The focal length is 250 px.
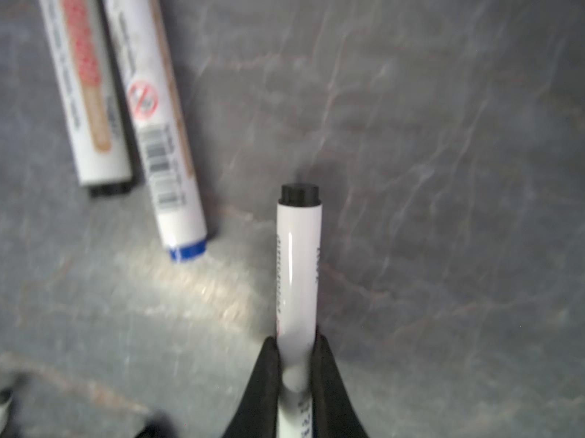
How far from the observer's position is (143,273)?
0.099 meters

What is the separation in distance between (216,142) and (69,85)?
4.6 centimetres

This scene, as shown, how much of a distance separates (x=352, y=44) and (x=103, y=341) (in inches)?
5.73

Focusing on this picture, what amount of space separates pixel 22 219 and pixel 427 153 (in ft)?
0.506

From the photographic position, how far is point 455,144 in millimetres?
78

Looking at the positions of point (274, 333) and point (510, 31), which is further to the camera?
point (274, 333)

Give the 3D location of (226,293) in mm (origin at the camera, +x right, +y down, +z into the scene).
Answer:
(-26, 27, 97)

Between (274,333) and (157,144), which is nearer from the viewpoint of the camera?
(157,144)

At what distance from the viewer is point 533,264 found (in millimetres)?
84

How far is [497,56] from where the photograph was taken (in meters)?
0.072

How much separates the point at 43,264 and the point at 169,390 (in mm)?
72

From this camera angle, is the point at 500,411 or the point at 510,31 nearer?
the point at 510,31

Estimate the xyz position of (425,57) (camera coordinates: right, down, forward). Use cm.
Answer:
(4.0, -4.6, 7.3)

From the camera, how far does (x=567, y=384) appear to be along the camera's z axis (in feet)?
0.306

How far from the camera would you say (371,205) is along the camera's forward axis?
0.278ft

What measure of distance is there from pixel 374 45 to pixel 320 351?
0.092 meters

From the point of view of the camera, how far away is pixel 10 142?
91mm

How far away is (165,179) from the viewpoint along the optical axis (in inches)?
3.01

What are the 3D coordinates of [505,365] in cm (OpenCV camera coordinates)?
(8.0, 5.1, 9.4)

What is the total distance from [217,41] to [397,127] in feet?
0.208

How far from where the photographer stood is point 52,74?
85 mm
